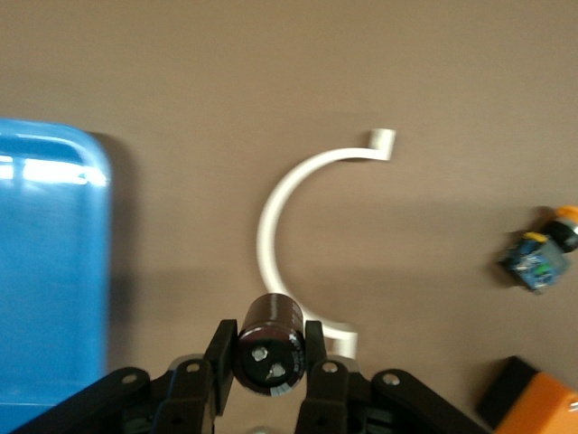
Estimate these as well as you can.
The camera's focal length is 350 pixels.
> Depth estimate for the capacitor at [269, 327], please. Give it in cm.
13.9 centimeters
> Quick one: depth of pixel [127, 327] in cm?
30.2 centimeters
> Checking: how far is pixel [309, 104] from my camera right now in cm?
29.4 centimeters
